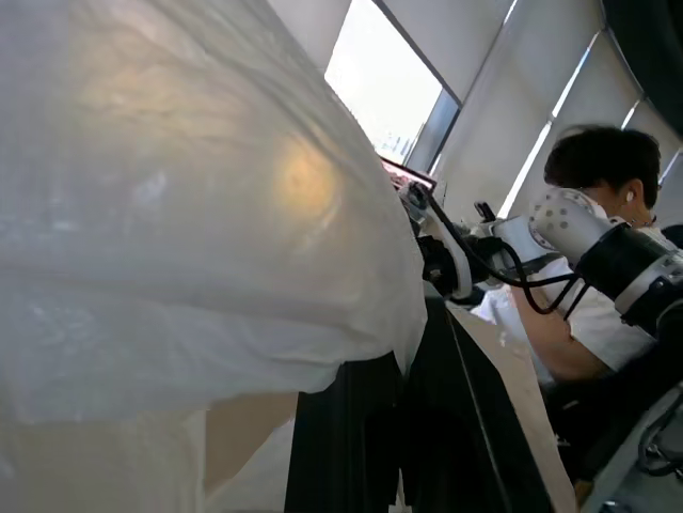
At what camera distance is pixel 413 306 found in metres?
0.067

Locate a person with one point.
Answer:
[598, 310]

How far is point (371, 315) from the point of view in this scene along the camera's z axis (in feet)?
0.216

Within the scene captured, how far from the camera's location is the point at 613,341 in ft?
2.806

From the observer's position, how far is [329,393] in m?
0.062

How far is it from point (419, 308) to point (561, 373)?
0.972 metres

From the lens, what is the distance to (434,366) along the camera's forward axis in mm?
64

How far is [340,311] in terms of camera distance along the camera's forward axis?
0.066 meters

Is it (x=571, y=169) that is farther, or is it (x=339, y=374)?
(x=571, y=169)

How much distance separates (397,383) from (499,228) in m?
0.350

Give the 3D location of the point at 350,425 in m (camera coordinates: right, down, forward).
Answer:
(0.001, 0.024, 0.059)

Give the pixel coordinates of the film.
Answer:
[192,213]

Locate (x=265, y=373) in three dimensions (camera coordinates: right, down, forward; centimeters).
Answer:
(-1.3, 1.9, 6.8)

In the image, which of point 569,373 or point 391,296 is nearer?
point 391,296

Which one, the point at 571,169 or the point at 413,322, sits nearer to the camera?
the point at 413,322

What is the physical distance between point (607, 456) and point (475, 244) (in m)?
0.858

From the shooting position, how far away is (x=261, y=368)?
0.225ft

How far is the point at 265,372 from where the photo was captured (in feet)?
0.224
